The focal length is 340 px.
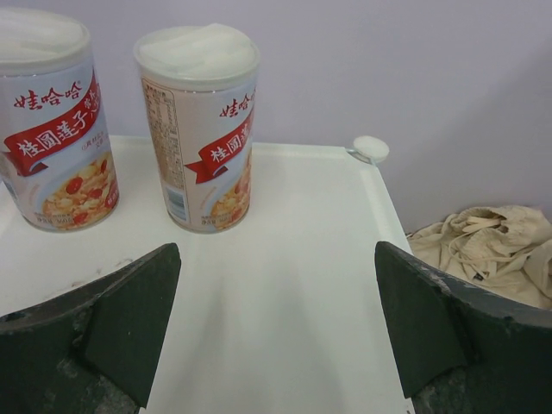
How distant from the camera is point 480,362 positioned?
7.1cm

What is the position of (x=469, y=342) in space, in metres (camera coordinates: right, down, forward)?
(0.042, 0.031, 0.075)

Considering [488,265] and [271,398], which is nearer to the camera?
[271,398]

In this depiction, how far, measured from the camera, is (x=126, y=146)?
29.7 cm

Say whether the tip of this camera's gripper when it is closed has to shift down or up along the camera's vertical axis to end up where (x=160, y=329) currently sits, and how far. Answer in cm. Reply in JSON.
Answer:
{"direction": "down", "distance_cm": 2.7}

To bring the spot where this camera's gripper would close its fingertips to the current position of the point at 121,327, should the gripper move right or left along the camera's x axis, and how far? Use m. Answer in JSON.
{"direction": "left", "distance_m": 0.042}

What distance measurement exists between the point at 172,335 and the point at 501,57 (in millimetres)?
499

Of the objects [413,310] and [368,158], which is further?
[368,158]

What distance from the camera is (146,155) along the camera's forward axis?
0.962 ft

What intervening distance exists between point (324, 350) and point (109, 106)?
1.310 feet

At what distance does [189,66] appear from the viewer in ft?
0.54

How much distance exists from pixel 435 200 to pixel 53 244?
0.59 m

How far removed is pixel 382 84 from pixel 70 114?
0.38 metres

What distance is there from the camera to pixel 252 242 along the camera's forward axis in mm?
243

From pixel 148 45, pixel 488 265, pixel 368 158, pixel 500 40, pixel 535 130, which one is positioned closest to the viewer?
pixel 148 45

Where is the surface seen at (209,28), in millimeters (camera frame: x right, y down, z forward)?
(-42, -103, 193)

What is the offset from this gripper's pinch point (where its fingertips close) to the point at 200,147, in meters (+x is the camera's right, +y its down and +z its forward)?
(-0.043, -0.052, 0.039)

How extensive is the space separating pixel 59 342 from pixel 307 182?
23.9cm

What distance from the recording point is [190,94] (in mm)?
165

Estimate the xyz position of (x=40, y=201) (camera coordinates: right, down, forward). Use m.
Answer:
(-0.148, -0.003, 0.205)

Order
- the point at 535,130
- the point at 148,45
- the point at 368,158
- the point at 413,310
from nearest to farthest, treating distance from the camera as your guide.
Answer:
the point at 413,310 < the point at 148,45 < the point at 368,158 < the point at 535,130

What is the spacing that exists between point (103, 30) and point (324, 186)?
304mm

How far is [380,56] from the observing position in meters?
0.41

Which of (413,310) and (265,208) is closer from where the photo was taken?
(413,310)

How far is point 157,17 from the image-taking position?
14.30 inches

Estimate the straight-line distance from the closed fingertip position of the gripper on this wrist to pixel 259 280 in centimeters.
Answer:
7.9

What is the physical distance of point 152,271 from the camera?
4.58 inches
